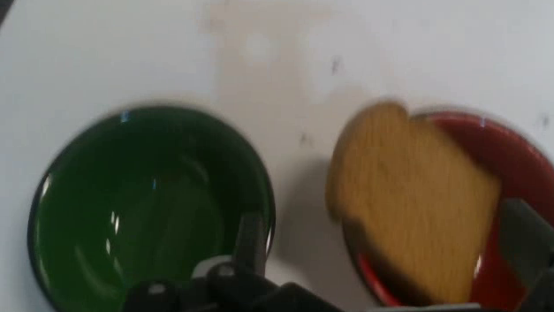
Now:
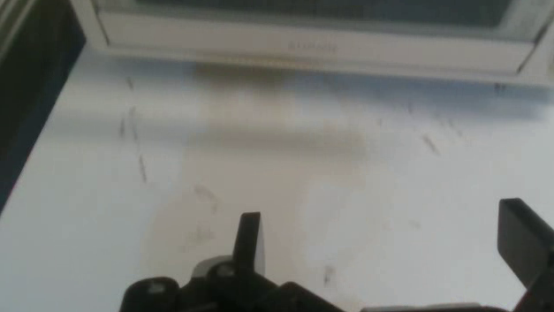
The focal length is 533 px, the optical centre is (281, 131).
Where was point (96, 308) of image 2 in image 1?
[113, 80]
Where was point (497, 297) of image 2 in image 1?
[498, 87]
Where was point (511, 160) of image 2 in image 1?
out of view
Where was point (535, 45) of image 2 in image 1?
out of view
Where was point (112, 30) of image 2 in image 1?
out of view
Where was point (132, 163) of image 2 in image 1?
out of view
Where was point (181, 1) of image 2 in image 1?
out of view
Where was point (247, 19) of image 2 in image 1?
out of view
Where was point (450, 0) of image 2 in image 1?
out of view
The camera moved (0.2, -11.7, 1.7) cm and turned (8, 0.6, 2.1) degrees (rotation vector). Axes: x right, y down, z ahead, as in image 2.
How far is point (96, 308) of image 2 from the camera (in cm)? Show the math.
Same point in image 1: (113, 80)
Lens distortion: small
With the camera's turn undone = (113, 80) rotated by (-8, -0.6, -2.1) degrees = (107, 161)
Shift in y = 161 - 308 = -147 px
Pixels from centre = 161 - 131 = 30 px
Depth = (focal length * move down - pixels from centre * move ahead) / shift = (533 * (-11.7) - 30 * 1.7) / (-147) = (-6236.1 - 51) / (-147) = -6287.1 / (-147) = 42.8 cm
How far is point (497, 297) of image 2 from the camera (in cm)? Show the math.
Same point in image 1: (498, 87)
Lens distortion: small
With the camera's turn undone = (498, 87) rotated by (-8, -0.6, -2.1) degrees = (491, 154)
Shift in y = 154 - 297 = -143 px
Pixels from centre = 154 - 131 = 23 px
Depth = (focal length * move down - pixels from centre * move ahead) / shift = (533 * (-11.7) - 23 * 1.7) / (-143) = (-6236.1 - 39.1) / (-143) = -6275.2 / (-143) = 43.9 cm
